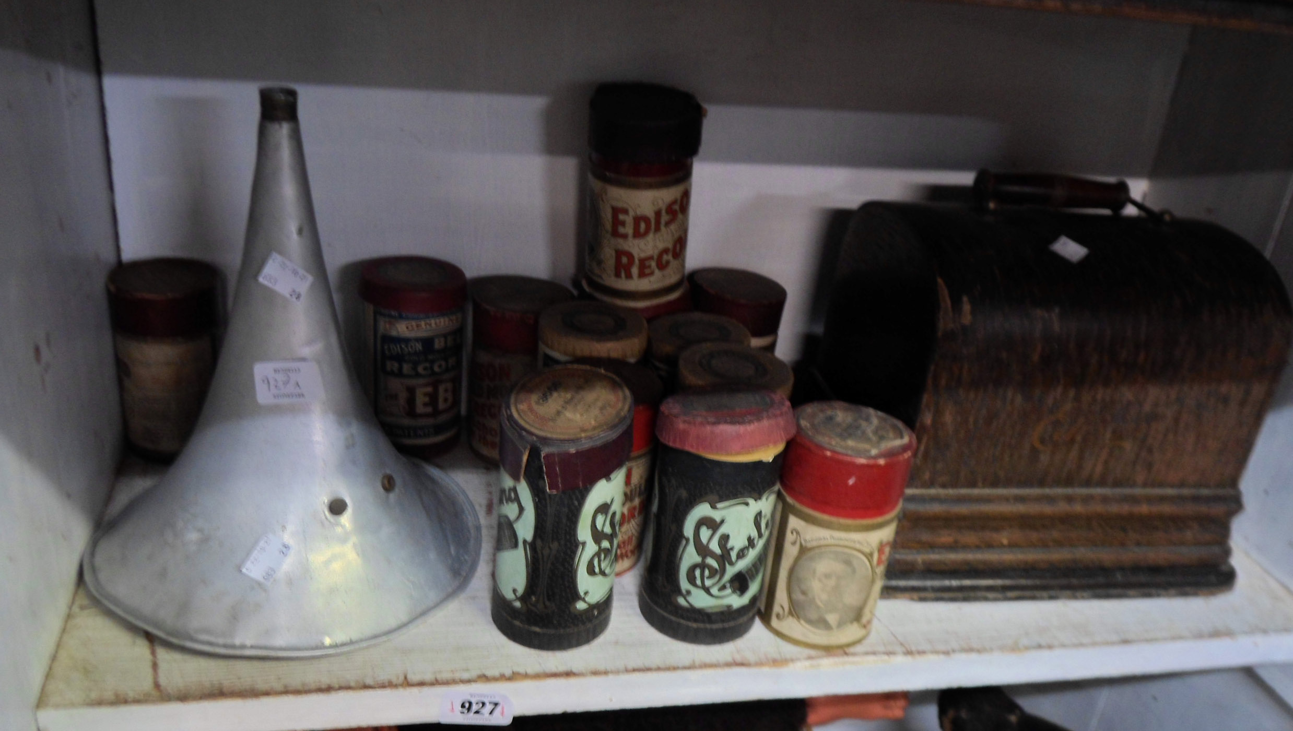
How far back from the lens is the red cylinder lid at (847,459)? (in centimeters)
about 65.8 cm

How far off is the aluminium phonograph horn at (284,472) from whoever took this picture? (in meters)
about 0.666 m

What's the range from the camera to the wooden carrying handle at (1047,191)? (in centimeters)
about 79.7 cm

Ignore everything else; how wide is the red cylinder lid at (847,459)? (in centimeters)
about 6.4 cm

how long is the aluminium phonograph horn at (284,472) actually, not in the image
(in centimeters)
about 28.7 cm

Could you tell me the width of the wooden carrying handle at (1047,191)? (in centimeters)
about 1.8 cm

